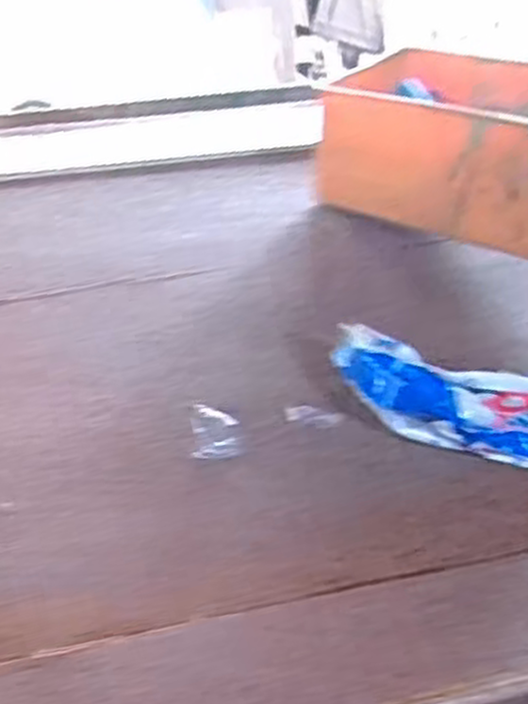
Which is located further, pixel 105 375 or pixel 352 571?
pixel 105 375

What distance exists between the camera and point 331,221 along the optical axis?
643mm

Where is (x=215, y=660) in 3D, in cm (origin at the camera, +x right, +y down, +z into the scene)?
(-2.1, 14.9, 33.7)

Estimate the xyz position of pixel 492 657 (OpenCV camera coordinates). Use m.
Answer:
(0.116, 0.155, 0.372)

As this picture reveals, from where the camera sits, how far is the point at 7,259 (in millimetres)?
557

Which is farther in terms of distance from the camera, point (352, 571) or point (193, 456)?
point (193, 456)

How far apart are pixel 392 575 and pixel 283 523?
0.214ft

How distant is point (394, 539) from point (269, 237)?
11.08 inches

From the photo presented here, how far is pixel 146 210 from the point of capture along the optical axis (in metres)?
0.638

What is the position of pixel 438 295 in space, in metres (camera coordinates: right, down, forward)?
(0.126, -0.034, 0.620)

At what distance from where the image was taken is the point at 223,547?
0.393 metres

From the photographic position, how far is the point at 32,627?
1.091 feet

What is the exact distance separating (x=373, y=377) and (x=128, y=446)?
151 mm

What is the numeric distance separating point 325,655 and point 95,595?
121 millimetres

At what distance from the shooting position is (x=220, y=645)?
13.53 inches

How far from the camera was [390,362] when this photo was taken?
467 millimetres

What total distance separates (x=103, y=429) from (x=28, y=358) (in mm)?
78

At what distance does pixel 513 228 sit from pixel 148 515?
33.5 centimetres

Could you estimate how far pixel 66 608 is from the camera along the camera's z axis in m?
0.345

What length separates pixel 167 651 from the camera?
1.099ft
